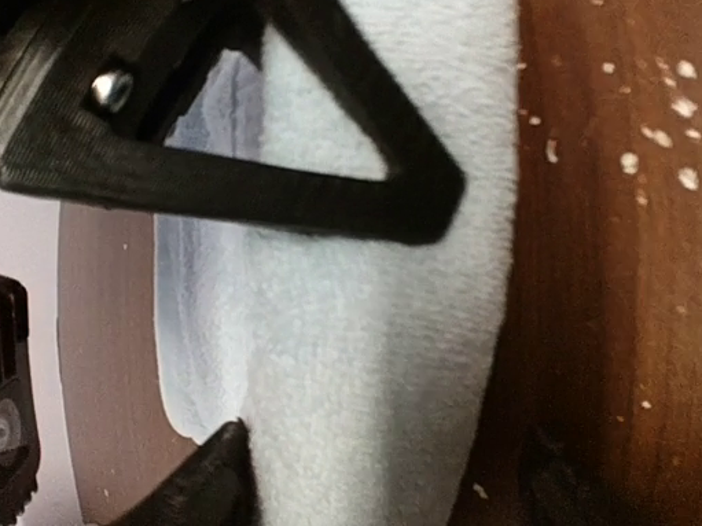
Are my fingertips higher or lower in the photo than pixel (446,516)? higher
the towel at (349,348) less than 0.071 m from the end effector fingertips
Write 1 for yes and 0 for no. 1
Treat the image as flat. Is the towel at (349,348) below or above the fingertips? above
